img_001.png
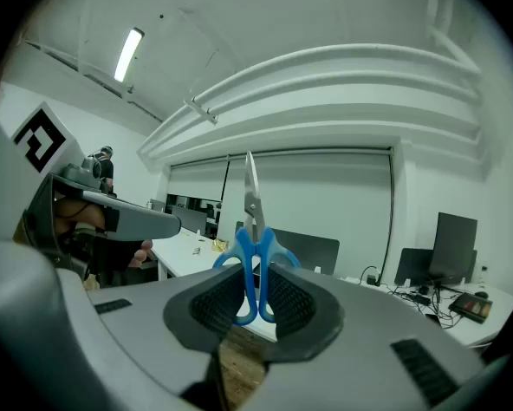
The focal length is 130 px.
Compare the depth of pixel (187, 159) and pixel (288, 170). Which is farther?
pixel (187, 159)
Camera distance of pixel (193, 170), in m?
2.14 metres
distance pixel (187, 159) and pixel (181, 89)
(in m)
1.76 metres
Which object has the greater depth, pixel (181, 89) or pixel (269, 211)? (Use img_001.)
pixel (181, 89)
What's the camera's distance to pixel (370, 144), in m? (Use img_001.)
0.85 metres
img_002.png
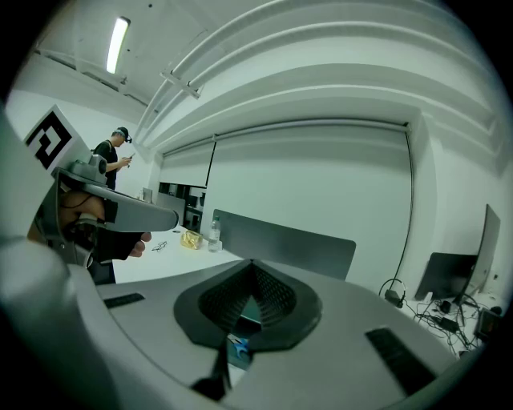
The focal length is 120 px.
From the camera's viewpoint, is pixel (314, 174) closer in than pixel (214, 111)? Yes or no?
yes
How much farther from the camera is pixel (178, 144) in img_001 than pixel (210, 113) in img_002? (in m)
0.82 metres
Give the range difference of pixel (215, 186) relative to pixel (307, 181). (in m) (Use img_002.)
0.45 metres
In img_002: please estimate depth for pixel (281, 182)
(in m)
0.90 metres
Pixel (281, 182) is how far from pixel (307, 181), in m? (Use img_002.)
0.20 metres
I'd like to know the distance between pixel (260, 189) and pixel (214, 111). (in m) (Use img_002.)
1.06 metres
